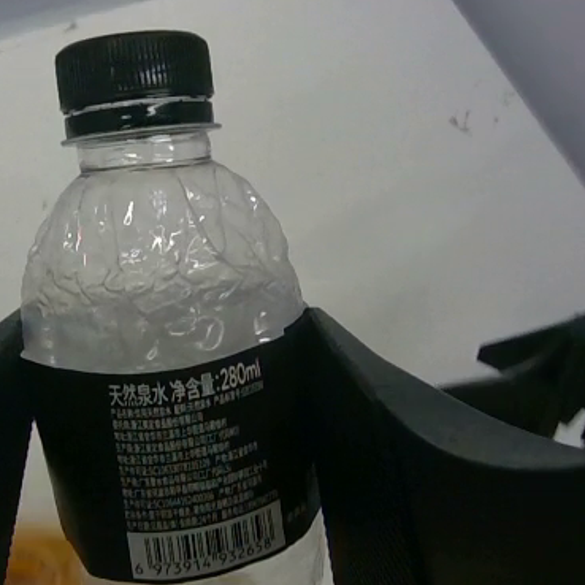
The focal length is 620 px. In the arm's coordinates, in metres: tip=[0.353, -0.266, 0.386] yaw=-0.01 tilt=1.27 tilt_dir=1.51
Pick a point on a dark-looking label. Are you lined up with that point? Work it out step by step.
Dark-looking label: at (181, 468)
Where the gripper would land if it went straight down: (169, 349)
Error right in the image ≈ -0.002 m
Error up in the image ≈ -0.030 m
Image right, in the arm's axes = (cos(yaw), sin(yaw)) = (cos(-0.01), sin(-0.01)) = (1.000, -0.010)
Image up, in the arm's axes = (-sin(yaw), cos(yaw)) = (0.010, 1.000)
Move = error right · image right + error up · image up = -0.002 · (1.000, -0.010) + (-0.030) · (0.010, 1.000) = (-0.002, -0.030) m
Target = tip + move = (0.353, -0.266) + (-0.002, -0.030) = (0.351, -0.296) m
Length of the move = √((-0.002)² + (-0.030)²) = 0.030 m
Lined up (within 0.02 m)? 0.030 ≥ 0.02, so no
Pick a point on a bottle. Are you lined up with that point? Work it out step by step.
Bottle: at (159, 278)
Where the gripper would land if it went straight down: (169, 349)
Error right in the image ≈ -0.008 m
Error up in the image ≈ 0.001 m
Image right, in the arm's axes = (cos(yaw), sin(yaw)) = (cos(-0.01), sin(-0.01)) = (1.000, -0.010)
Image up, in the arm's axes = (-sin(yaw), cos(yaw)) = (0.010, 1.000)
Move = error right · image right + error up · image up = -0.008 · (1.000, -0.010) + 0.001 · (0.010, 1.000) = (-0.008, 0.001) m
Target = tip + move = (0.353, -0.266) + (-0.008, 0.001) = (0.345, -0.265) m
Length of the move = √((-0.008)² + 0.001²) = 0.008 m
Lined up (within 0.02 m)? 0.008 < 0.02, so yes
